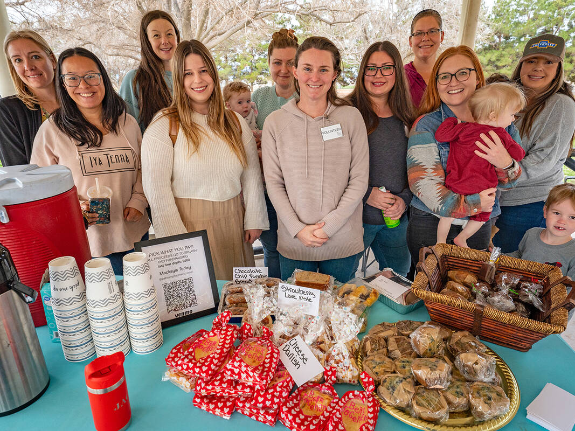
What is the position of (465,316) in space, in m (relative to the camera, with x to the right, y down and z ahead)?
(0.57, 0.32, 1.13)

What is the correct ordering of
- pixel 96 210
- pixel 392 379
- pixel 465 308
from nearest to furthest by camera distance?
pixel 392 379, pixel 465 308, pixel 96 210

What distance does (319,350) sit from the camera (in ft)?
3.44

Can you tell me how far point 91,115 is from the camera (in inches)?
73.0

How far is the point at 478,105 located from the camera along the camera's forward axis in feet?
5.75

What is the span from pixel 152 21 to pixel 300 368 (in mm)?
2234

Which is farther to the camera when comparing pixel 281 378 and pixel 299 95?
pixel 299 95

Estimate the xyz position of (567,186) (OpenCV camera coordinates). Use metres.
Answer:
(1.50, -0.15, 1.90)

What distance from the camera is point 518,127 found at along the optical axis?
7.16 ft

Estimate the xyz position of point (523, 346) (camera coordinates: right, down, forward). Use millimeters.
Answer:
(734, 407, 1105)

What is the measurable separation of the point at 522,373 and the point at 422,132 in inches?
45.8

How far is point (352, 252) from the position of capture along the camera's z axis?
1.87 m

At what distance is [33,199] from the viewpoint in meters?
1.07

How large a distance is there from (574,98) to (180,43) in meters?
2.27

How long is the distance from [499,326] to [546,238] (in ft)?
3.74

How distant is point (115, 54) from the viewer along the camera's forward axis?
5.90 meters

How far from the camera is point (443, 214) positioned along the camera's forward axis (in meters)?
1.79

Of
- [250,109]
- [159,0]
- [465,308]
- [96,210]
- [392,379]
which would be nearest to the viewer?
[392,379]

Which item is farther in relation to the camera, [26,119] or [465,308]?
[26,119]

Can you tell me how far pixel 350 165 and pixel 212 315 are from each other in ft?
3.34

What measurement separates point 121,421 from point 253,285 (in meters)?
0.59

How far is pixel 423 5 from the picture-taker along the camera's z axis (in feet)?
21.9

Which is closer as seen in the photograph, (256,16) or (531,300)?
(531,300)
